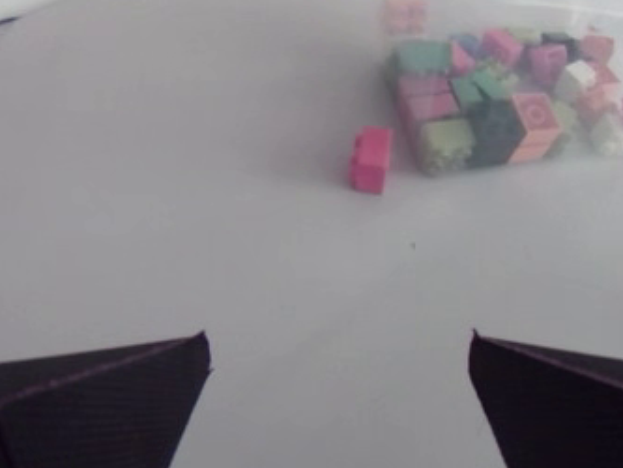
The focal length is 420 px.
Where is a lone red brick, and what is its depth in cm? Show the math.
Pixel: (369, 160)
Opposite edges: (364, 191), (375, 126)
Size in pixels = √((375 - 364)² + (191 - 126)²) = 66 px
Actual size ≈ 4.3 cm
Distance from the camera = focal length × actual size / size in pixels = 420 × 4.3 / 66 = 27.4 cm
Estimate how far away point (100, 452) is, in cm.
5.9
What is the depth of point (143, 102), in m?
0.327
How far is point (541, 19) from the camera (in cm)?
15.6
